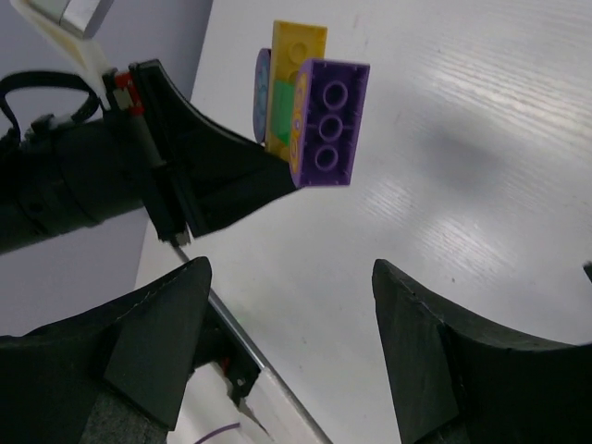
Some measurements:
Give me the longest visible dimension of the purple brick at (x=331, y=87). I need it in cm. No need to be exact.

About 6 centimeters

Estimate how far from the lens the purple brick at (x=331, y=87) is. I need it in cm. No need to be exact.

About 17 centimeters

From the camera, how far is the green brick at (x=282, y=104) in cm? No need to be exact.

About 22 centimeters

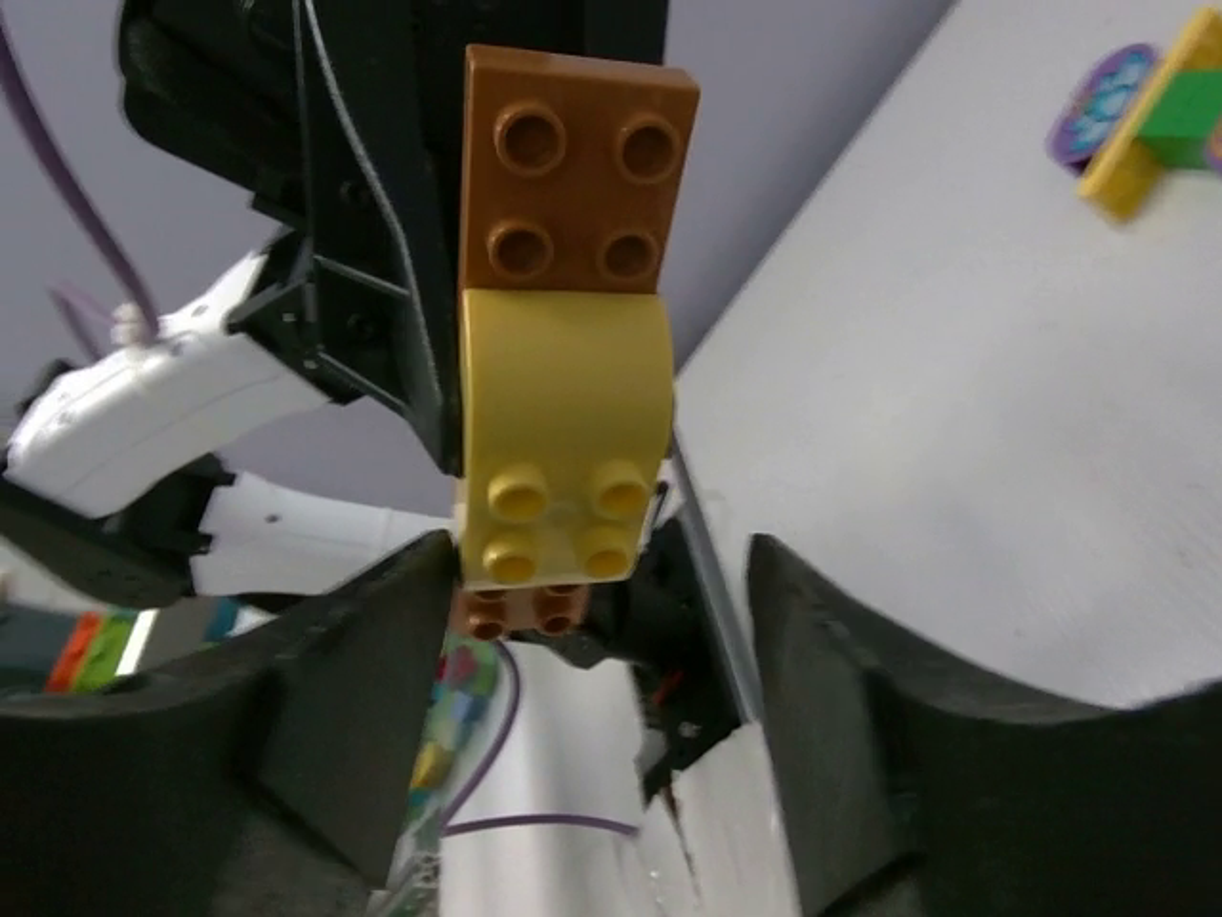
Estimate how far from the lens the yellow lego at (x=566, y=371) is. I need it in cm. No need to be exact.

About 11 centimeters

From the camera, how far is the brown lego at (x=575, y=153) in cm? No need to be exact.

About 11 centimeters

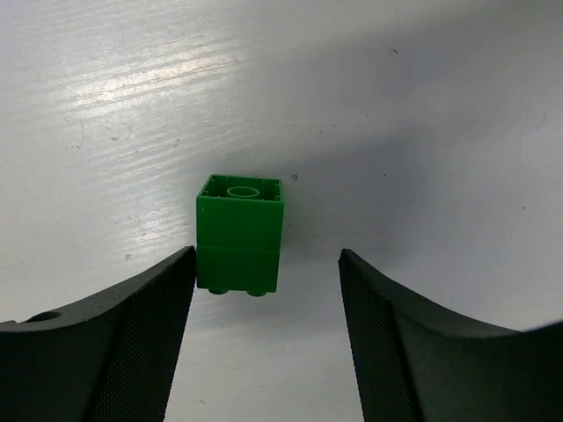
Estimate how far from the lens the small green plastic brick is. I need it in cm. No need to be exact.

About 12 centimeters

